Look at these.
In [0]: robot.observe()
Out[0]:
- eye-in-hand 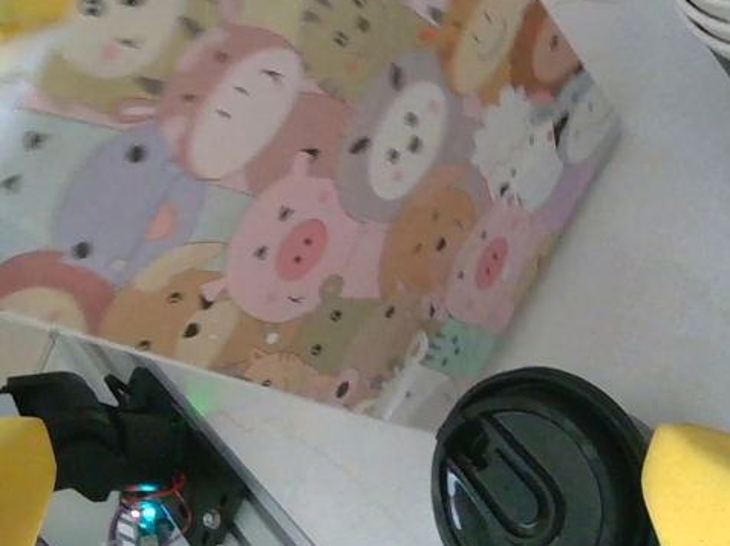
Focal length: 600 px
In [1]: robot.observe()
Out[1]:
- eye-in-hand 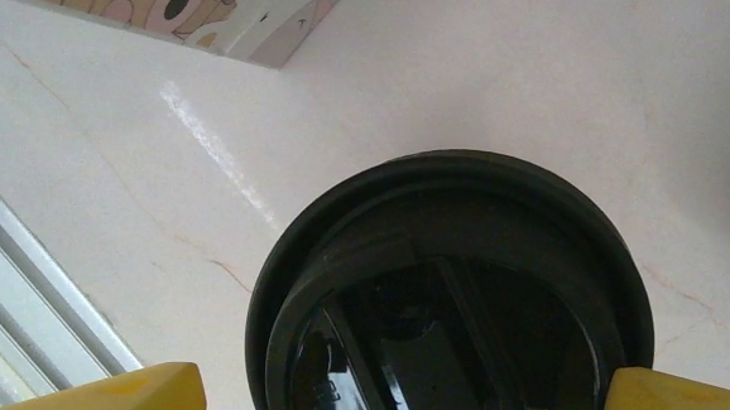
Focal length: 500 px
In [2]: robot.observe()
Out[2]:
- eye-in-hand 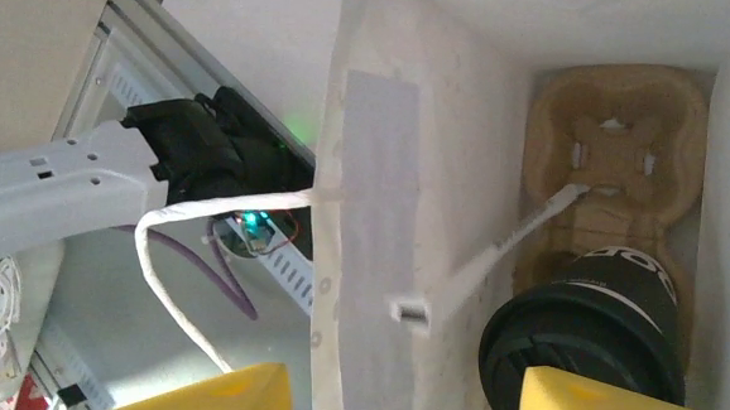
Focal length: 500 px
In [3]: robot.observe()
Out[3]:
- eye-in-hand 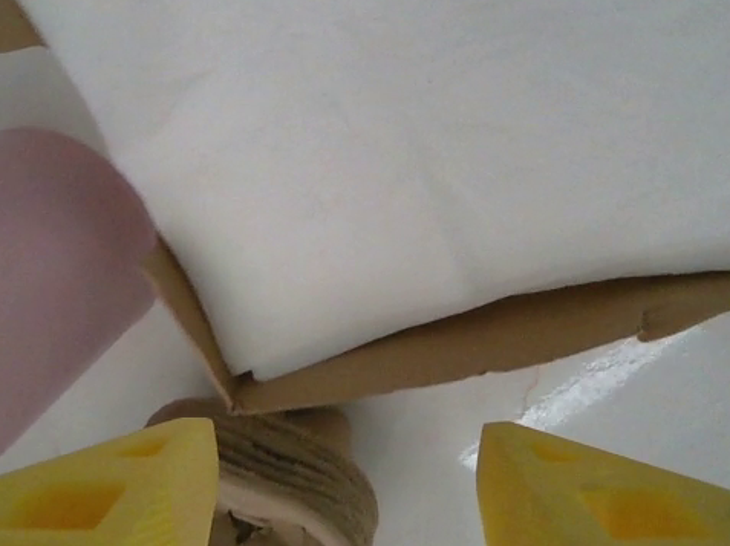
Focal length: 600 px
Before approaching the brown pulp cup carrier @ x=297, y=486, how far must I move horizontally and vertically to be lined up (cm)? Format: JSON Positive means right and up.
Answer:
{"right_cm": -1.7, "up_cm": -10.6}
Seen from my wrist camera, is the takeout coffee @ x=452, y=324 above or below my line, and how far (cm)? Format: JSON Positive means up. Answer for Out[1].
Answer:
{"up_cm": 1.4}
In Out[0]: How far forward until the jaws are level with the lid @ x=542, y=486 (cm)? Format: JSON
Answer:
{"estimate_cm": 7.8}
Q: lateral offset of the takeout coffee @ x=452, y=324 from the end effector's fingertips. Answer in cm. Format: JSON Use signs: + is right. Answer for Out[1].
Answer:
{"right_cm": 0.8}
